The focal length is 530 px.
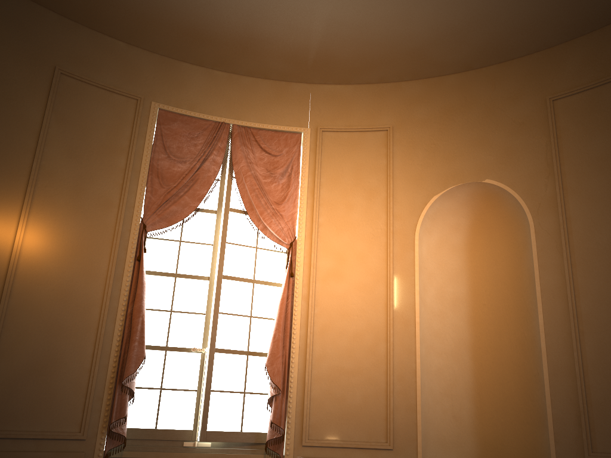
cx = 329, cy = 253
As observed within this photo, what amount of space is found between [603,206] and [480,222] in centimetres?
108

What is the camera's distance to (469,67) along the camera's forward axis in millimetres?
4804

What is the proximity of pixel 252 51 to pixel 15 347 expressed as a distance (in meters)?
3.05

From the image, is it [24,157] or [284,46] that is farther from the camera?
[284,46]

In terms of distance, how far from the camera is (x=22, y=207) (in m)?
3.86

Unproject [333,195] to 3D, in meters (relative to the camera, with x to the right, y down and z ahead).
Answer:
(0.03, -0.52, 4.74)

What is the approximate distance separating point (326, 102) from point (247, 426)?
301cm

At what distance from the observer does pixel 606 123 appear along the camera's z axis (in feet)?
13.3

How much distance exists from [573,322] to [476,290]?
0.99m

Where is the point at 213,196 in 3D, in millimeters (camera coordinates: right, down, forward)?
(-1061, -518, 4814)

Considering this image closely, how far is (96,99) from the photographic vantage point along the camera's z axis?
439 cm

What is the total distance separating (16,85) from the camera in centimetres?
401

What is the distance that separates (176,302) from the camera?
4455 millimetres

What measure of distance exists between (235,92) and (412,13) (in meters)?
1.76

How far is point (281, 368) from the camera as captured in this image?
165 inches

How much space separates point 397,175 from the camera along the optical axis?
15.5 feet

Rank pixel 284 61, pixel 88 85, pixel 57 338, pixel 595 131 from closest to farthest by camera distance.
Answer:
1. pixel 57 338
2. pixel 595 131
3. pixel 88 85
4. pixel 284 61

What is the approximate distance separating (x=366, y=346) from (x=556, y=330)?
1.44 metres

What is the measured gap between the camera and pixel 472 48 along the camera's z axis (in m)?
4.57

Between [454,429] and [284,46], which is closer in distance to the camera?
[454,429]

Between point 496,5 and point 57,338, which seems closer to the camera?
point 57,338

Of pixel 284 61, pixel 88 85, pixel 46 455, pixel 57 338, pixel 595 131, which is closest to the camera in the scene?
pixel 46 455

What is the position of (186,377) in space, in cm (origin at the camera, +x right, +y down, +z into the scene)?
(-117, 101, 430)
